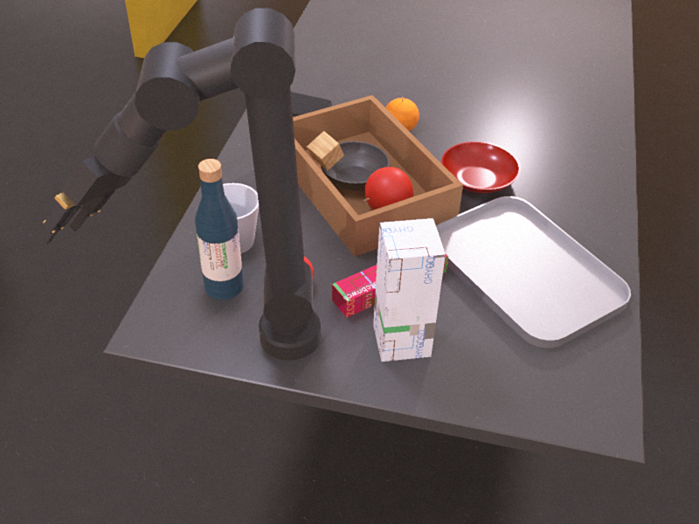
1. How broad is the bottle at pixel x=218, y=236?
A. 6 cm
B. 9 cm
A. 6 cm
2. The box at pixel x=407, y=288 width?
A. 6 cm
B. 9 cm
B. 9 cm
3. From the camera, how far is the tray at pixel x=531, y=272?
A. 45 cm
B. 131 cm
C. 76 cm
B. 131 cm
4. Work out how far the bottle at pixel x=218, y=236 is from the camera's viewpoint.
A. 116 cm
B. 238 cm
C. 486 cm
A. 116 cm
